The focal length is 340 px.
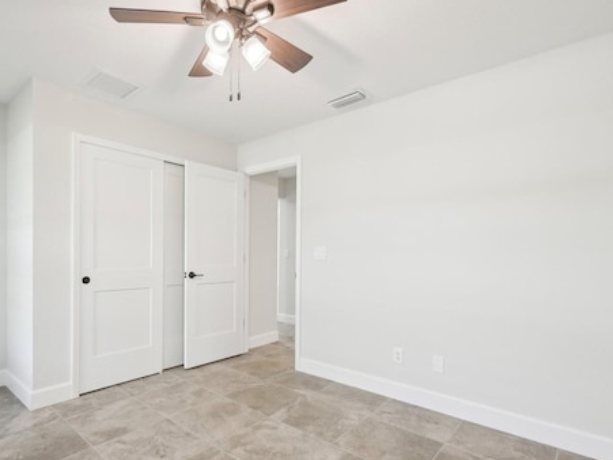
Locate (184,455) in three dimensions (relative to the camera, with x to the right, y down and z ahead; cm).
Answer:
(-73, 133, 186)

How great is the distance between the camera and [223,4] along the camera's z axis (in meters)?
1.64

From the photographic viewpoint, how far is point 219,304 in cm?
366

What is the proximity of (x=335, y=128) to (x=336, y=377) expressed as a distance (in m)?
2.35

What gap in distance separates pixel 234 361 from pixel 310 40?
3.07m

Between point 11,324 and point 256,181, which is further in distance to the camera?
point 256,181

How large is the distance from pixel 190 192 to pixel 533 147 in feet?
9.20

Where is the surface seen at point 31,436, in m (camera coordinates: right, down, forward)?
(-1.79, 1.34, 1.90)

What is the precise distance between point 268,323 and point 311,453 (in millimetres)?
2473

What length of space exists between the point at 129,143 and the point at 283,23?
1.81m

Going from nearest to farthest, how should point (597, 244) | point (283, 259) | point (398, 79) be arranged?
point (597, 244) → point (398, 79) → point (283, 259)

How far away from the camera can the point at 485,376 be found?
2567mm

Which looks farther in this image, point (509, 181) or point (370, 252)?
point (370, 252)

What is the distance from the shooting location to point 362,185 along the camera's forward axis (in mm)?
3217

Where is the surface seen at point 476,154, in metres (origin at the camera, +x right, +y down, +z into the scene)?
(1.18, -0.53, 2.72)

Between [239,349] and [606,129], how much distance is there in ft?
11.6

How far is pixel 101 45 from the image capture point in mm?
2121

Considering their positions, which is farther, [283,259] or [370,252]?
[283,259]

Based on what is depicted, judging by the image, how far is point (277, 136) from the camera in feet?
12.5

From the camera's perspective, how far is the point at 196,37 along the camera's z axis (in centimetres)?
210

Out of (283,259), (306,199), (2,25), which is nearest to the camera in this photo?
(2,25)

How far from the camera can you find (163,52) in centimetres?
222

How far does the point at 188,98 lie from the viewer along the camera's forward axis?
9.42 ft
